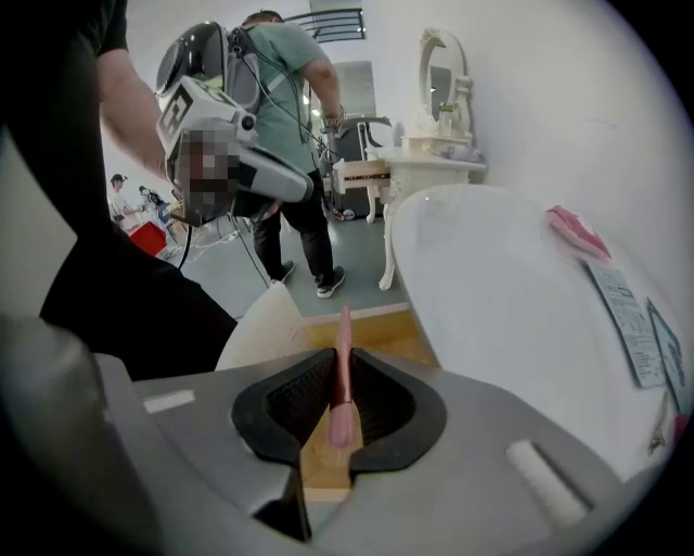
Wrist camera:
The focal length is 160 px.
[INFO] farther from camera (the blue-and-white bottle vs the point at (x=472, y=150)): Not in the image.
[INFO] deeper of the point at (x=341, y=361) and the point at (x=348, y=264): point at (x=348, y=264)
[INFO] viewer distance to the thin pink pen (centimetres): 12
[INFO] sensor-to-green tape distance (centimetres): Can't see any green tape.
